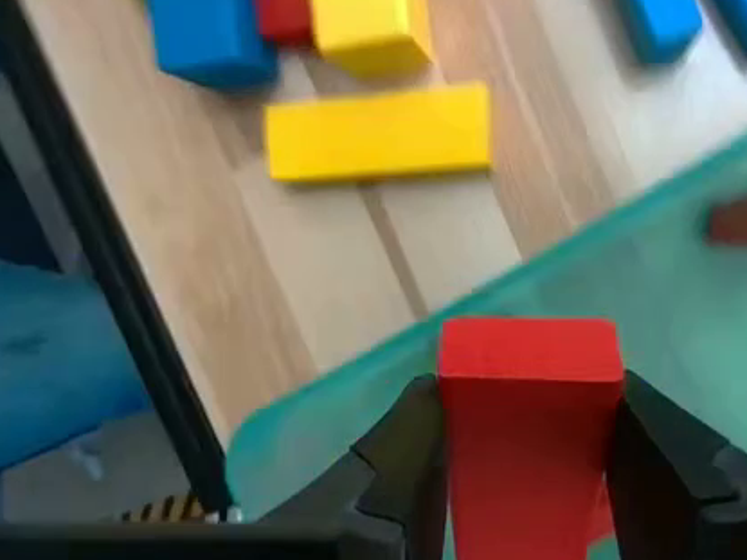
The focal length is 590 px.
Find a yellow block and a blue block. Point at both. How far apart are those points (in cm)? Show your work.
Yellow block: at (413, 132), depth ~ 18.5 cm
Blue block: at (213, 49), depth ~ 18.1 cm
Difference in the image plane ~ 6.7 cm
Depth difference = 18.5 - 18.1 = 0.4 cm
Total distance = sqrt(difference in the image plane**2 + depth difference**2) = sqrt(6.7**2 + 0.4**2) = 6.7 cm
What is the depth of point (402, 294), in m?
0.209
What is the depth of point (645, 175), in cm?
18.6
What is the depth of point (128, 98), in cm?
22.2
